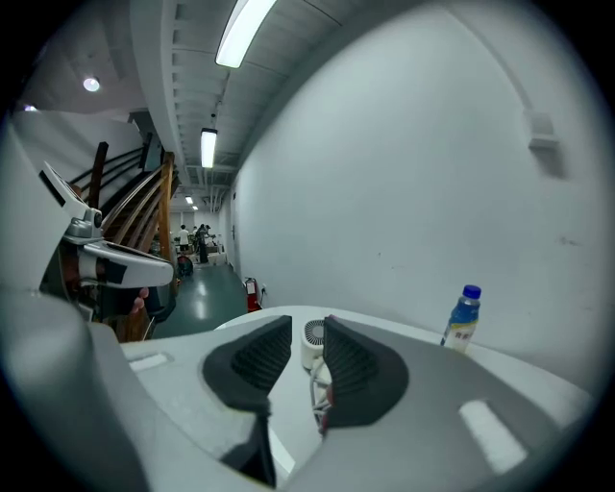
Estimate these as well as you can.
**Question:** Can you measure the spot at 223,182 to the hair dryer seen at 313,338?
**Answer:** 177.0 inches.

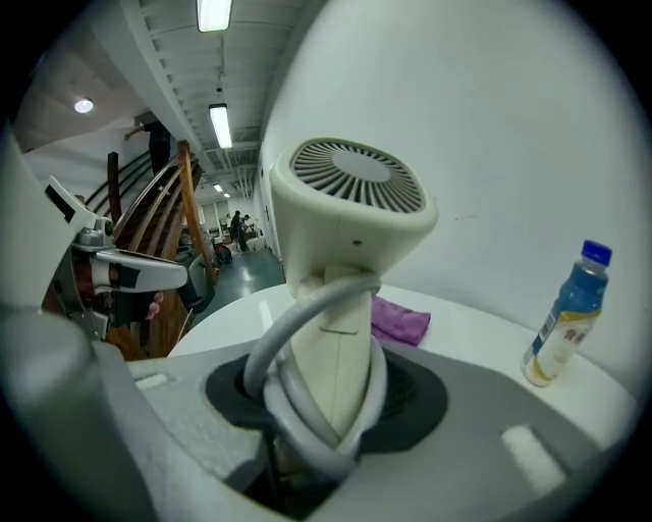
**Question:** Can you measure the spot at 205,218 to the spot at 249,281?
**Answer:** 127.7 inches.

